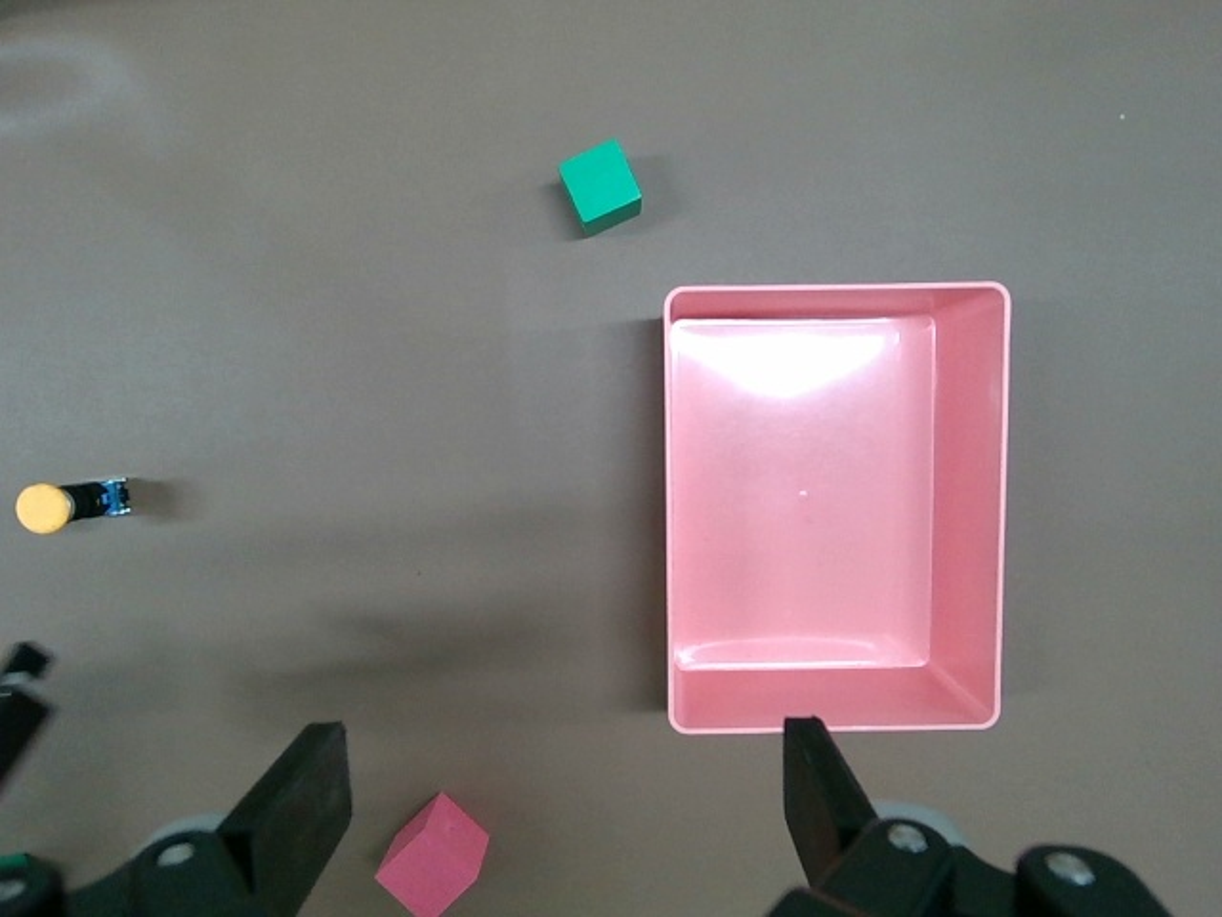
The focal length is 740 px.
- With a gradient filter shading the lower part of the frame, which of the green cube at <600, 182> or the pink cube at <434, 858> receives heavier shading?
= the pink cube
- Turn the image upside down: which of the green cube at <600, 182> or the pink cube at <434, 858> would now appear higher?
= the pink cube
